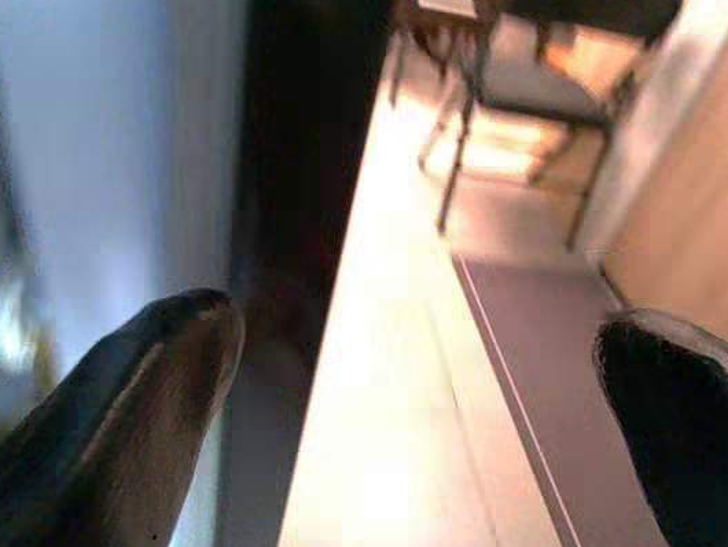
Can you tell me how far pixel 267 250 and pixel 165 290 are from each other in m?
0.022

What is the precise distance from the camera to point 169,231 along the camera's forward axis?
0.333ft

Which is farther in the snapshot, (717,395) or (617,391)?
(617,391)

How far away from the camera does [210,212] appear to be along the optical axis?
3.99 inches

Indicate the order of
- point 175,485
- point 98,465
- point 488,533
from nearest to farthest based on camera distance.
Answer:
point 98,465, point 175,485, point 488,533

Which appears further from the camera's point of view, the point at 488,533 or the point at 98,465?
the point at 488,533

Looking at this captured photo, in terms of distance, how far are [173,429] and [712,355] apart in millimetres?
73

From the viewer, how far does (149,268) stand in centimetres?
10.6

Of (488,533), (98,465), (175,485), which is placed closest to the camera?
(98,465)

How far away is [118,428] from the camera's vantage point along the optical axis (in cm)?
6.2

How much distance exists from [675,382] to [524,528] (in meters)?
0.936

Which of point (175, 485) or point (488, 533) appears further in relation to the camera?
point (488, 533)

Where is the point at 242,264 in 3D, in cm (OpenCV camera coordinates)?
(-2.5, -0.2, 11.5)

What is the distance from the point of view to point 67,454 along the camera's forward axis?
2.26 inches

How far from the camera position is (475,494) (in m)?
0.913

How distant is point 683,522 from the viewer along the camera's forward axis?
3.01 inches

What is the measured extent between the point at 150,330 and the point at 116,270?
4.2 cm

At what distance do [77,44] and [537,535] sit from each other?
98.6cm

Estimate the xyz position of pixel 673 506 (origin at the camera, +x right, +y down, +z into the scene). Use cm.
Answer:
(4.4, 3.3, 7.9)

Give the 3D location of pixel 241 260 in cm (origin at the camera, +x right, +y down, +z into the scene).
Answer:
(-2.5, -0.3, 11.3)

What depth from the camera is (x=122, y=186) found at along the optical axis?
0.326 ft

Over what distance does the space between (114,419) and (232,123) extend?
0.053 metres

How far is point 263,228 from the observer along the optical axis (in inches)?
4.38
